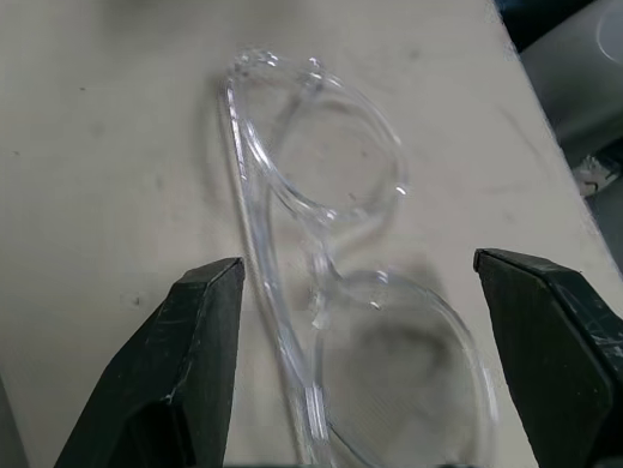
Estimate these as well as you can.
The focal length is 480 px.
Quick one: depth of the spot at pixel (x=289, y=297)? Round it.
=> Approximately 5in.
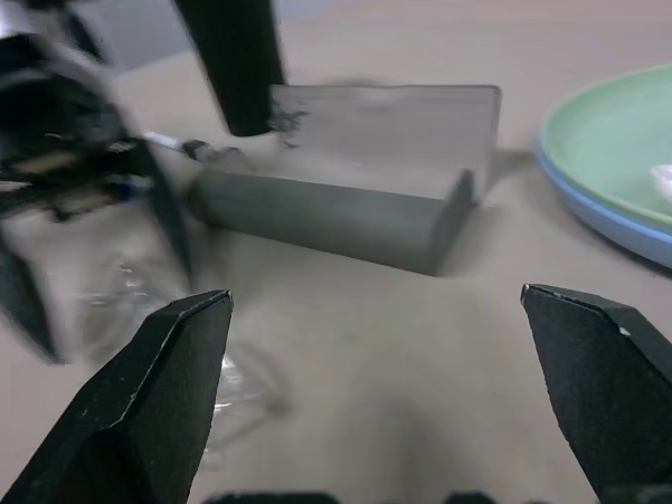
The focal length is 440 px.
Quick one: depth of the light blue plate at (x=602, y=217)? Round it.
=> Approximately 7in.
